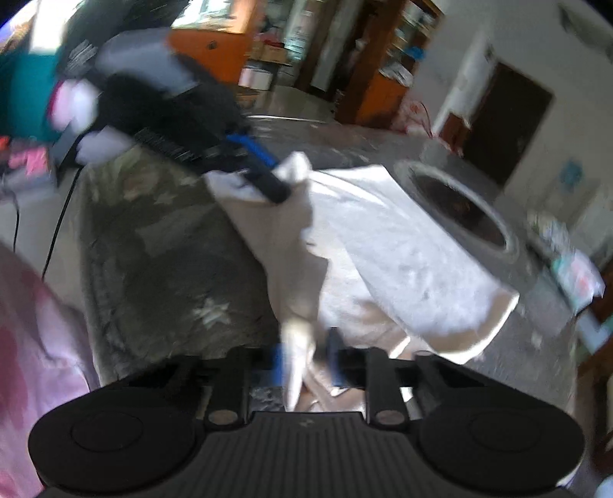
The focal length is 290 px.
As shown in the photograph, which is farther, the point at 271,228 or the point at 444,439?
the point at 271,228

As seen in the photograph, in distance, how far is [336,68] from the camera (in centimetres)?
382.3

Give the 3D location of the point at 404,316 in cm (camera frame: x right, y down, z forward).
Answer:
(8.1, 4.3, 22.4)

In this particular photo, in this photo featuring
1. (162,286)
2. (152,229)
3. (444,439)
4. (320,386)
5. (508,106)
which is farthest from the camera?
(508,106)

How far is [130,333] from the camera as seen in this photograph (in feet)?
0.487

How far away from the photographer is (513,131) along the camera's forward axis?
307.8 cm

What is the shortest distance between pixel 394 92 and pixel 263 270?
12.691 ft

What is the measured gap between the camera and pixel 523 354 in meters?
0.246

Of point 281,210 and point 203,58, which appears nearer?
point 281,210

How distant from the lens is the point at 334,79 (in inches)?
154.67

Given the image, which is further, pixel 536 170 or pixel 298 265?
pixel 536 170

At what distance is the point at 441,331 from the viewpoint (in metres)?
0.224

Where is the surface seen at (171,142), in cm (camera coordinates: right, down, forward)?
(-7.4, -6.7, 13.3)

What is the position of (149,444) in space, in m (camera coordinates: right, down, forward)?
(-0.031, 0.036, 0.043)

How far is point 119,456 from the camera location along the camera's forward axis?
37mm

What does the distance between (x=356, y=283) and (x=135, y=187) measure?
232 mm

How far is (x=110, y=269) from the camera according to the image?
17.4 cm

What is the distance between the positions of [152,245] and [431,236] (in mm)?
318

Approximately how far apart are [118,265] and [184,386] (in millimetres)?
158

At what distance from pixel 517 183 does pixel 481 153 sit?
0.744 m

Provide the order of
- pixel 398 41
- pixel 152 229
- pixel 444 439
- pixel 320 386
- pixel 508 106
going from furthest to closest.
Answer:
pixel 508 106 > pixel 398 41 > pixel 152 229 > pixel 320 386 > pixel 444 439

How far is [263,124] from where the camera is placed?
47.5 cm

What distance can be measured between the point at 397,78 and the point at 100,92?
12.820ft
